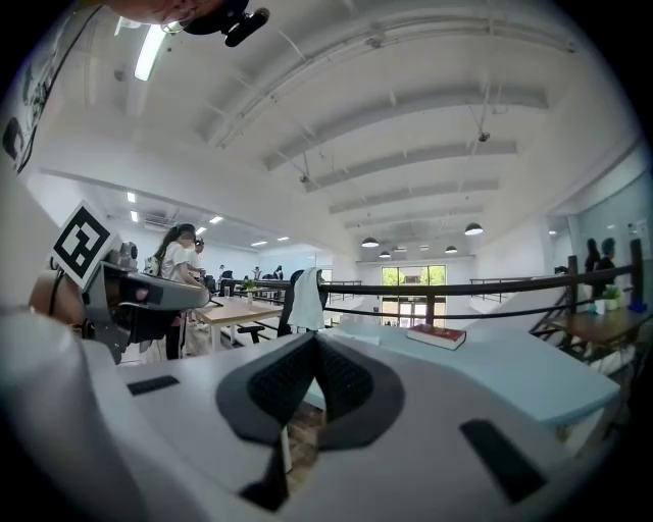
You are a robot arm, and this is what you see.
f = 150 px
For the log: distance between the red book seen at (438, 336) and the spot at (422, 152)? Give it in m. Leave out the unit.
3.92
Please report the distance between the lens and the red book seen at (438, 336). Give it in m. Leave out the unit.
0.58
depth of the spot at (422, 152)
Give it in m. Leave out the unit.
2.68
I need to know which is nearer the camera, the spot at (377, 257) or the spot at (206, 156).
spot at (206, 156)
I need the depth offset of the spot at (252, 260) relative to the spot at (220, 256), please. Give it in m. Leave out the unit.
0.91
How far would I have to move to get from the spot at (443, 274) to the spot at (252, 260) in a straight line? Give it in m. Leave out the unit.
7.75
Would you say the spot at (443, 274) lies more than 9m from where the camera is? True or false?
False.
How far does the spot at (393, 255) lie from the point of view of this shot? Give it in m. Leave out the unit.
6.17
